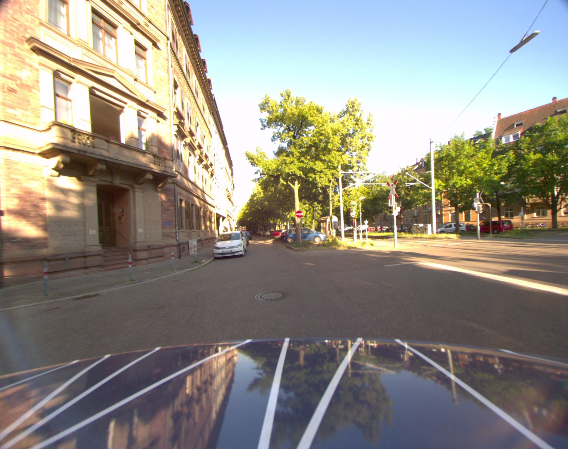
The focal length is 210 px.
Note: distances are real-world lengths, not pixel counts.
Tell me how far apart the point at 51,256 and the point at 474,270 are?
49.4 feet

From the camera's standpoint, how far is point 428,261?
30.2 feet

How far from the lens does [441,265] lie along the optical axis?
817 cm

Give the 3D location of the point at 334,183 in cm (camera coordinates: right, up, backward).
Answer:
(557, 446, -2370)

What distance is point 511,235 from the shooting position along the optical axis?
20816 mm

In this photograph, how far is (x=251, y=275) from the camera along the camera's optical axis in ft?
25.3

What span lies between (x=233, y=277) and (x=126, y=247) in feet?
22.4

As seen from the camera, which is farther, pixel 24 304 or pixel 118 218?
pixel 118 218

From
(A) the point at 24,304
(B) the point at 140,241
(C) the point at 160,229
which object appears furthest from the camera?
(C) the point at 160,229

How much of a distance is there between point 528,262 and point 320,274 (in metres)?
8.54

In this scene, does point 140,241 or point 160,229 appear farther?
point 160,229

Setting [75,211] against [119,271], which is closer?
[75,211]

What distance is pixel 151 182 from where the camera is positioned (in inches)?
455

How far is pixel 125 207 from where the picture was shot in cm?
1078

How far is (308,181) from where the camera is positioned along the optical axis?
1968 centimetres

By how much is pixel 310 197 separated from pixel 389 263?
20.2 metres

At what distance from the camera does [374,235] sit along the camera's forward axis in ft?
103

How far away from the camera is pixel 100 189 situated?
10.4 m

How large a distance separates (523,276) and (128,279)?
13.4m

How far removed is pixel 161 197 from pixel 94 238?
3.88 meters

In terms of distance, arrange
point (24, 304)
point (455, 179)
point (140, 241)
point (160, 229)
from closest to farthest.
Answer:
point (24, 304) → point (140, 241) → point (160, 229) → point (455, 179)

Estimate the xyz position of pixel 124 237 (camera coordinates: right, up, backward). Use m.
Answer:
(-7.92, -0.64, -10.81)

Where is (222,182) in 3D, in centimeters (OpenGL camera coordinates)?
(-967, 655, -3432)
